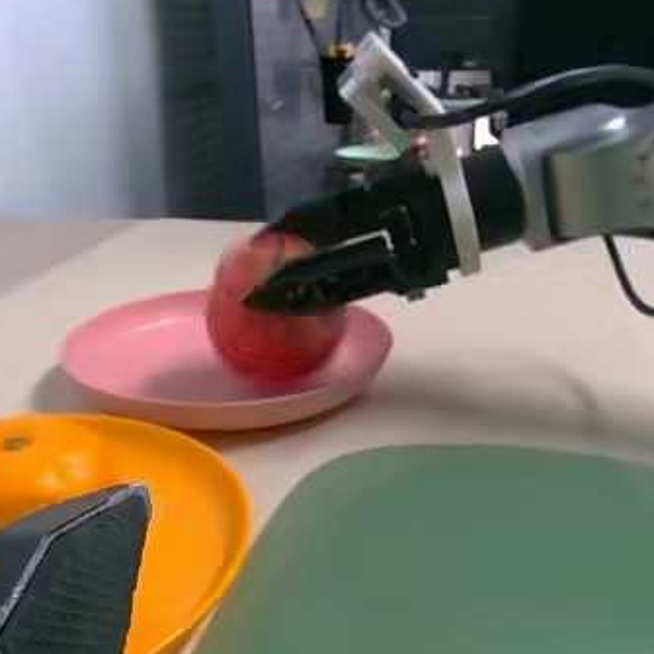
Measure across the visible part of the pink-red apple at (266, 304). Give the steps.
Physical size ≈ 8.2 cm
Opposite edges: (234, 239), (302, 375)
Size in the image = √((302 − 234)² + (375 − 239)²) = 152 px
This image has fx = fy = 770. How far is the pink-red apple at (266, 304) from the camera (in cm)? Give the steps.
Depth = focal length × physical size ÷ size in the image = 770 × 8.2 ÷ 152 = 41.5 cm
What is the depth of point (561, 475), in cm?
36.5
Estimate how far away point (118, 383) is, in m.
0.45
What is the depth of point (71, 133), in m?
1.01
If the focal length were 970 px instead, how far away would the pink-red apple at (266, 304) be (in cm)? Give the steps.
Depth = focal length × physical size ÷ size in the image = 970 × 8.2 ÷ 152 = 52.3 cm
